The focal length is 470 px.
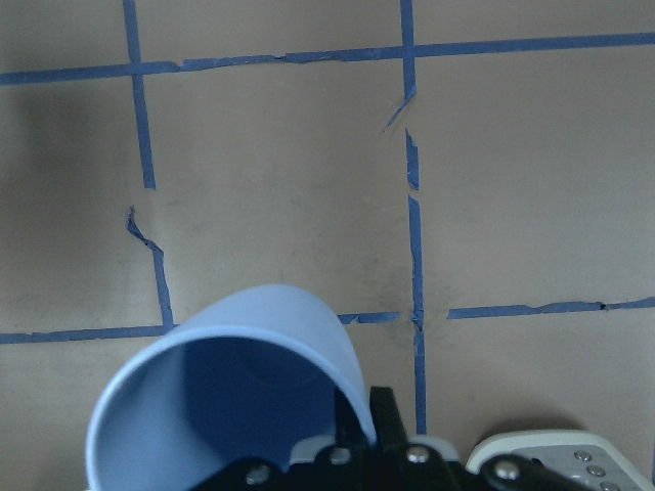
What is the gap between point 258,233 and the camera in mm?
431

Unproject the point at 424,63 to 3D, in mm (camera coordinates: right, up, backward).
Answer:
(78, 153, -405)

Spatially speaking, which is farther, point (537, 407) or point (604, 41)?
point (537, 407)

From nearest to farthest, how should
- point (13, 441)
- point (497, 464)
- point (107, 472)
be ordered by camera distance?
point (497, 464)
point (107, 472)
point (13, 441)

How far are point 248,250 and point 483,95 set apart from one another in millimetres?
249

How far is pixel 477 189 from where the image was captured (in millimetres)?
424

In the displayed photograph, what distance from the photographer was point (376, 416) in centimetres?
13.8

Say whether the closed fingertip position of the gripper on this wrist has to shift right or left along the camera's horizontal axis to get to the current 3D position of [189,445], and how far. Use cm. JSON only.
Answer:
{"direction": "left", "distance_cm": 6.2}

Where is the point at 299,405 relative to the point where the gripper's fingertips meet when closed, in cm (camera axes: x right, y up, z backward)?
(-2.6, -1.3, -5.3)

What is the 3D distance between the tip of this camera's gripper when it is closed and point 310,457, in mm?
45

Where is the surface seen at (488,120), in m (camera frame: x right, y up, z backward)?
(0.135, 0.107, -0.413)

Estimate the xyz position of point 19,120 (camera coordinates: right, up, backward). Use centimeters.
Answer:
(-27.7, 10.8, -41.4)

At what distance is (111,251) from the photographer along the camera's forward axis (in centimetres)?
43.5

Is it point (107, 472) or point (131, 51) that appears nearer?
point (107, 472)

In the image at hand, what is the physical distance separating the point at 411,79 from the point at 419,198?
0.104 meters

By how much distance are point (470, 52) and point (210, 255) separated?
0.952ft

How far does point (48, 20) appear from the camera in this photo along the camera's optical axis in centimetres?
40.0

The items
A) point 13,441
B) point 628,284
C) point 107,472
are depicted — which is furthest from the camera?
point 13,441

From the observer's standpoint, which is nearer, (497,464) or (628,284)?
(497,464)

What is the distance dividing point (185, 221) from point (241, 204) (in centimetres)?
5.3

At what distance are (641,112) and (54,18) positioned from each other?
0.512 metres

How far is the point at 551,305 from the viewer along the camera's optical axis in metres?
0.442

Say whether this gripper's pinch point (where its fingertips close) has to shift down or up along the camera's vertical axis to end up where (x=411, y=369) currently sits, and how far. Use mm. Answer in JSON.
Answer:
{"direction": "down", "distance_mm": 62}

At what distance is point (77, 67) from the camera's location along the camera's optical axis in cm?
40.7

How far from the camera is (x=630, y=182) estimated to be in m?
0.422

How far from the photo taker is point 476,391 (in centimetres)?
45.7

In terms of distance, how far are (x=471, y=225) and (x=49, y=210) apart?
38.3cm
